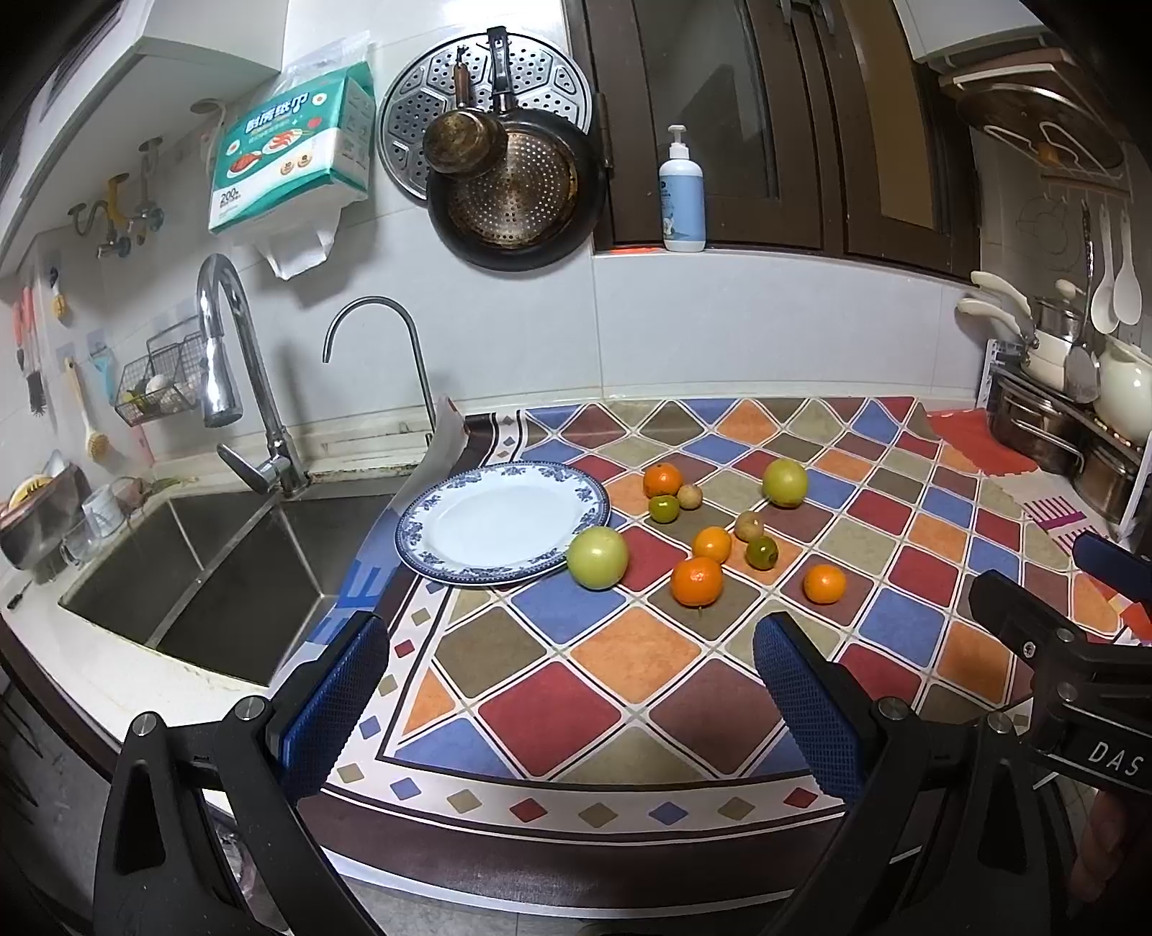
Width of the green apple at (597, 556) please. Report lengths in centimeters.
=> 5.0 centimeters.
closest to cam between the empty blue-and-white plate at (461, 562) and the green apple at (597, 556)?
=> The green apple.
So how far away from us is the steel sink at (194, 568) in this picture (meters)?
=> 0.454 meters.
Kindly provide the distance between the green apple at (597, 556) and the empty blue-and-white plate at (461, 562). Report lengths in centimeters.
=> 13.6 centimeters.
